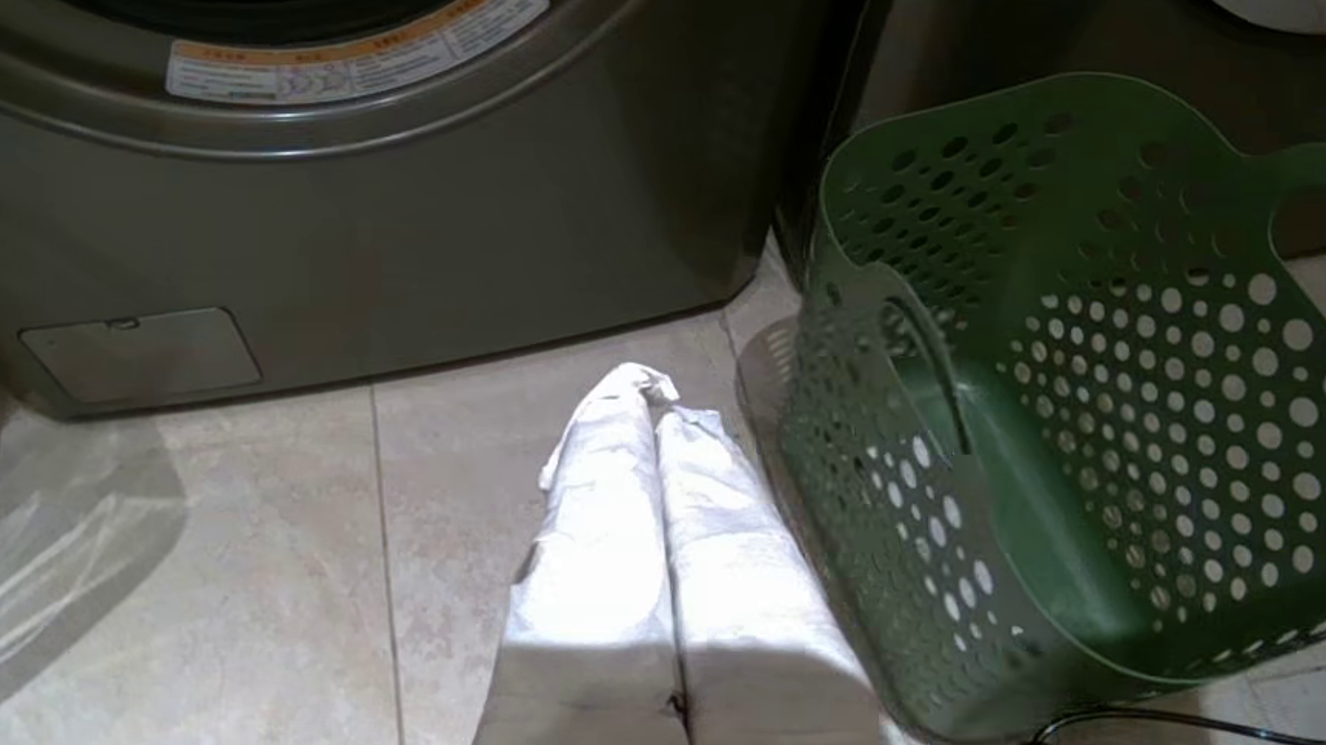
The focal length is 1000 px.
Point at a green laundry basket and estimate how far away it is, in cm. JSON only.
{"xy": [1143, 480], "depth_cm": 75.9}
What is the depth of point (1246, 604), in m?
0.68
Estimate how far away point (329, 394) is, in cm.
91.1
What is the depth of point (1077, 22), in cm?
67.1
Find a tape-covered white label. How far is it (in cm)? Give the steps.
Position in the image: (331, 72)
Opposite edges: (168, 91), (547, 5)
Size in pixels = sqrt((547 - 168)**2 + (91 - 5)**2) = 389 px
True size ~ 24.7 cm
Distance = focal length * true size / size in pixels = 1000 * 24.7 / 389 = 63.5 cm
